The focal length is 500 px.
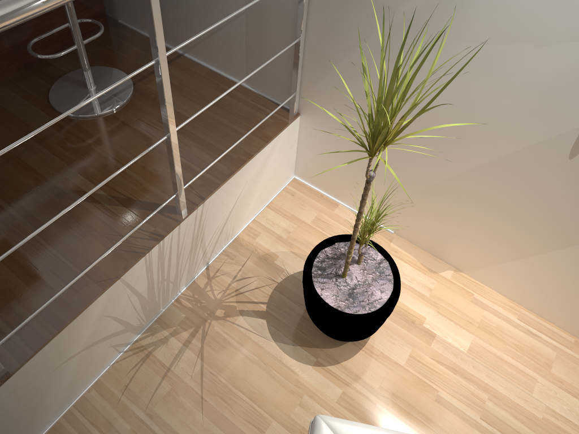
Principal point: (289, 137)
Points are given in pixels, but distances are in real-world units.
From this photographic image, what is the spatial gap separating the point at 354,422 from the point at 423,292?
40.3 inches

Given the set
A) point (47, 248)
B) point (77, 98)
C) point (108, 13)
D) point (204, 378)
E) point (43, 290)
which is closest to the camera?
point (43, 290)

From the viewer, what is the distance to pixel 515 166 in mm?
1837

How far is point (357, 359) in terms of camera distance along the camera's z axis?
2.00m

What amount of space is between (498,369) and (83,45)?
7.35 ft

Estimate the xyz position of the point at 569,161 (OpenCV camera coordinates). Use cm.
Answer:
(96, 8, 170)

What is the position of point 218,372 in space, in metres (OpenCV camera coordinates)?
(-0.28, 0.92, 1.93)

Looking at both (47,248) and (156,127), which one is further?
(156,127)

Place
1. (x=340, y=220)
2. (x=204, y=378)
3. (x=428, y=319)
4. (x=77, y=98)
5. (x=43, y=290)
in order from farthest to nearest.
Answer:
(x=340, y=220), (x=77, y=98), (x=428, y=319), (x=204, y=378), (x=43, y=290)

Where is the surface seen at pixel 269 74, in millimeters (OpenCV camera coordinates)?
(-96, -301, 2366)

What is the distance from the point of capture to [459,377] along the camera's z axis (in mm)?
1978

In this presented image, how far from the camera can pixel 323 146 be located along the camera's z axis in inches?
95.3

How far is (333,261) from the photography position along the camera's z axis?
196 centimetres

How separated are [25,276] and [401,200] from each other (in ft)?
5.12

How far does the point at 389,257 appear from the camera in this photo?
1964 mm

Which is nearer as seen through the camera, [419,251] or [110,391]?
[110,391]

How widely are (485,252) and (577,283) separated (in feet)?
1.18

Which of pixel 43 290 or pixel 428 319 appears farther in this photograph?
pixel 428 319

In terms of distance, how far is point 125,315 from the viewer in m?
1.86

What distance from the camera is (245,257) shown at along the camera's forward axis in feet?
7.59

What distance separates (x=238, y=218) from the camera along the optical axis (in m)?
2.34

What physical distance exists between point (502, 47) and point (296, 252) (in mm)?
1298

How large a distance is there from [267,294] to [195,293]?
0.31 meters
